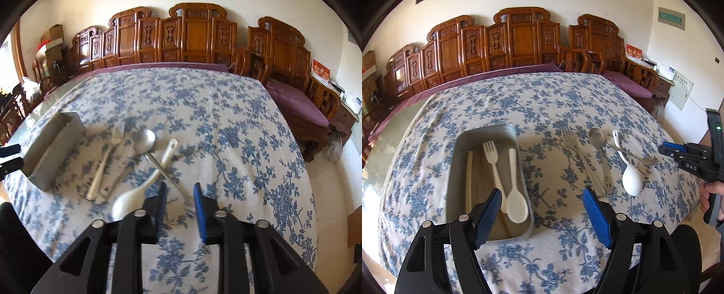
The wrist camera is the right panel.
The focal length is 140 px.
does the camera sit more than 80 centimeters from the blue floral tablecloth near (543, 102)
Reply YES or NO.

NO

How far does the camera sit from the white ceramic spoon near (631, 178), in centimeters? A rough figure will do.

23 centimeters

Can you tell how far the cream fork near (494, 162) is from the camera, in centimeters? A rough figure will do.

26 centimeters

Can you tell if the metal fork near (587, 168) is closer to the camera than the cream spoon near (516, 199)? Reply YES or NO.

NO

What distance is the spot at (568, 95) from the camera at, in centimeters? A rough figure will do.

47 centimeters

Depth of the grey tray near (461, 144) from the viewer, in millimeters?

247 millimeters

